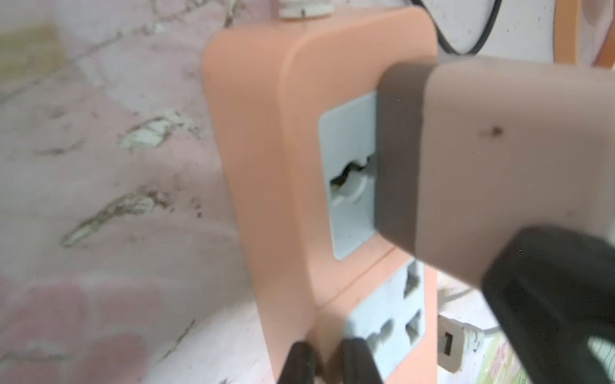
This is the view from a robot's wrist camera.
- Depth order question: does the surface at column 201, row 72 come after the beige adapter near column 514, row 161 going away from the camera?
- yes
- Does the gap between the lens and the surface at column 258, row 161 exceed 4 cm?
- yes
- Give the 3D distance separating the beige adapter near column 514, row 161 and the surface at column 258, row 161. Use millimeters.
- 49 mm
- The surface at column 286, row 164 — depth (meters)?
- 0.071 m
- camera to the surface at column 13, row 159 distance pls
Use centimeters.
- 6.8 cm
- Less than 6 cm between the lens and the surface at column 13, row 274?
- no
